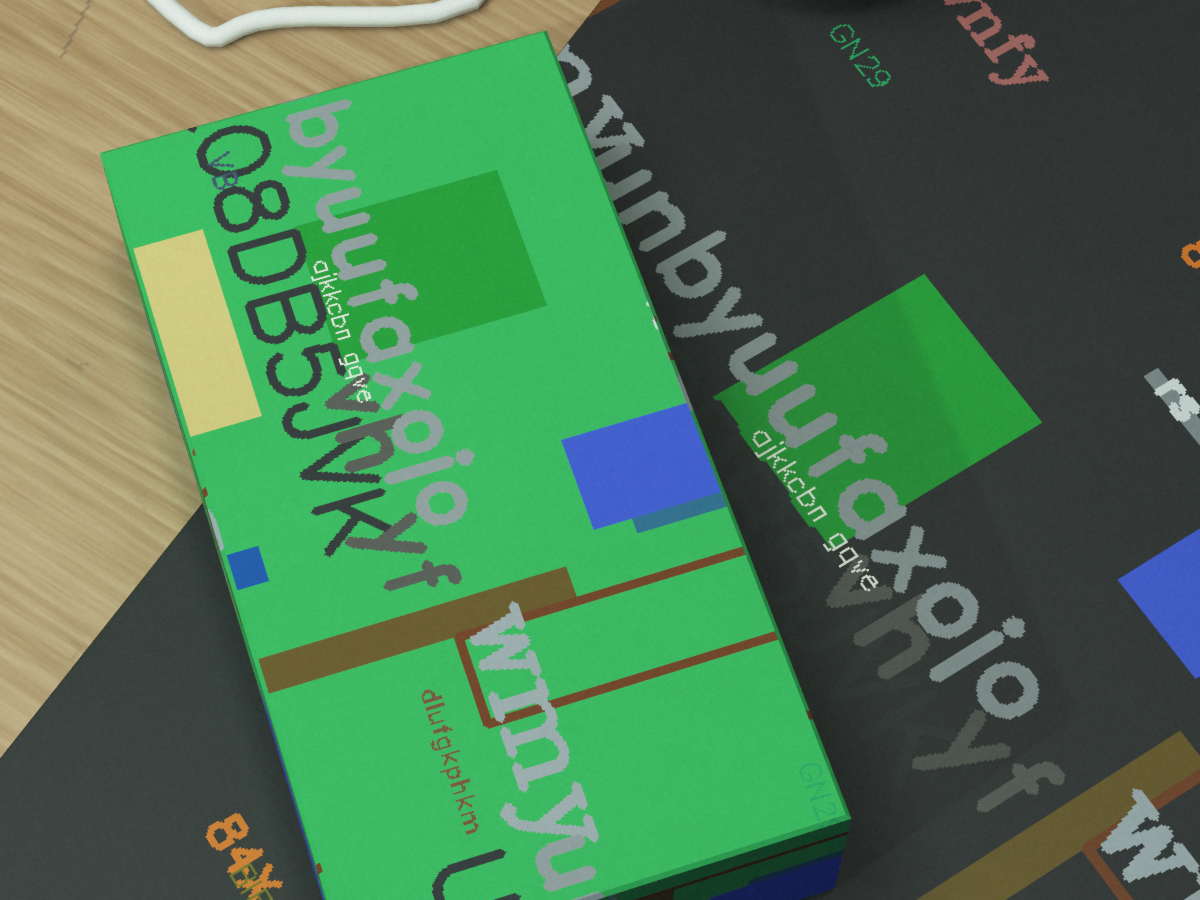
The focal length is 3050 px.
Please tell me the depth of the box at (470, 501) as seen from the camera. (in cm) Answer: Roughly 54.9 centimetres.
please estimate depth for point (216, 42)
(in cm) Answer: Roughly 63.7 centimetres.
Distance of point (78, 857) from the lens (cm)? Answer: Roughly 56.2 centimetres.
